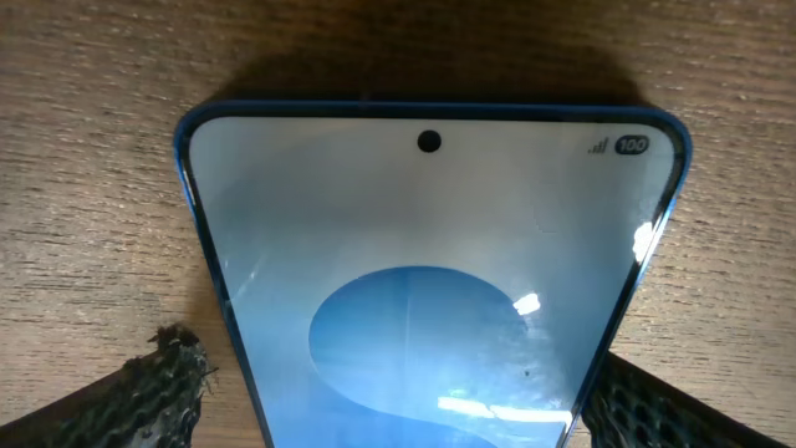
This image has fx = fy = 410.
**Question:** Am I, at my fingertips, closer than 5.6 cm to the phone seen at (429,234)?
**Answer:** yep

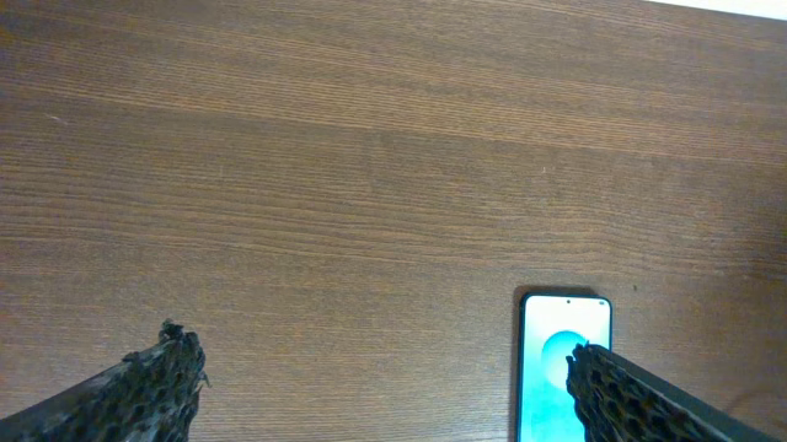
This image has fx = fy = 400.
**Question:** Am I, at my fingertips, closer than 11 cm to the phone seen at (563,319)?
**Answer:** nope

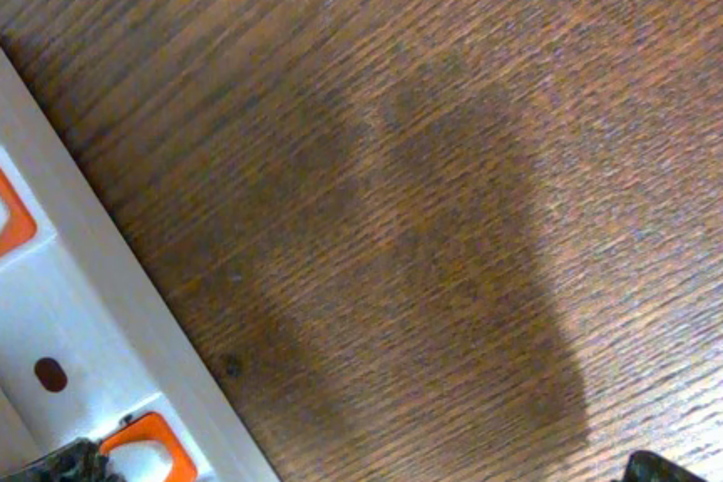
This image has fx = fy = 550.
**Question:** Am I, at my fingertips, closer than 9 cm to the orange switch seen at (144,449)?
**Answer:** yep

